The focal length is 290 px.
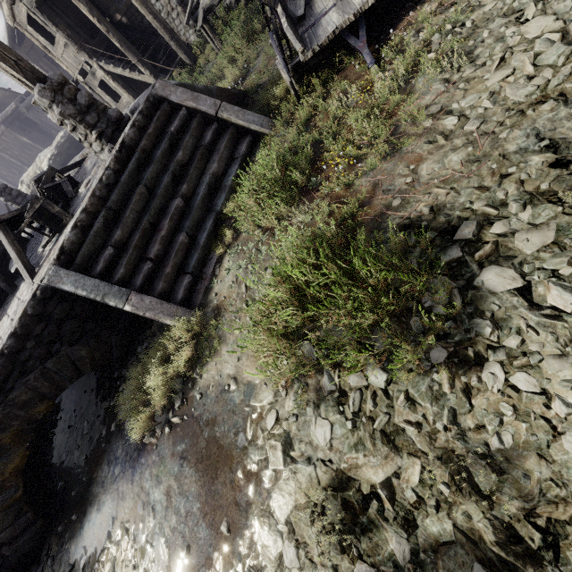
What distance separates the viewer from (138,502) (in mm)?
3410

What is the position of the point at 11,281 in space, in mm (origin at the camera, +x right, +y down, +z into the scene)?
(-5661, -83, 5891)

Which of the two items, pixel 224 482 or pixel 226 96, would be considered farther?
pixel 226 96

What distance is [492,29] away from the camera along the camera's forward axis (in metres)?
3.07

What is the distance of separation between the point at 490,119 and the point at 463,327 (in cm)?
202

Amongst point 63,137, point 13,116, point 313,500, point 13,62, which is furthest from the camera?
point 13,116

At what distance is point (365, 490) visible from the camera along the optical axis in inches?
81.3

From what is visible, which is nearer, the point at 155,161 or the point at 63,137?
the point at 155,161

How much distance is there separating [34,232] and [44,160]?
53.0 ft

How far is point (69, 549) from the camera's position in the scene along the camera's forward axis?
386 cm

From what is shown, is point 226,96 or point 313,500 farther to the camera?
point 226,96

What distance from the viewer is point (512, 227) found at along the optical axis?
7.14ft

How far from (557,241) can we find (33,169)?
2700 centimetres

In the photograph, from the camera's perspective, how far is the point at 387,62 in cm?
395

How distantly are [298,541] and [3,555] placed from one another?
469cm

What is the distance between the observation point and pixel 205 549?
264 centimetres

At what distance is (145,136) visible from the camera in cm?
491

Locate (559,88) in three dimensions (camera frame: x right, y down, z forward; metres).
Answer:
(2.28, -1.65, 2.38)

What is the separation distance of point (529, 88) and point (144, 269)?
4886 millimetres

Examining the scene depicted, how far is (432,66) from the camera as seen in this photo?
133 inches

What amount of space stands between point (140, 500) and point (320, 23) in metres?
6.94

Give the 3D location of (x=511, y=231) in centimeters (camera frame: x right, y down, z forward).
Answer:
(171, -41, 217)

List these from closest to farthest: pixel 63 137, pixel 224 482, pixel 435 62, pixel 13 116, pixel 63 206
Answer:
pixel 224 482, pixel 435 62, pixel 63 206, pixel 63 137, pixel 13 116
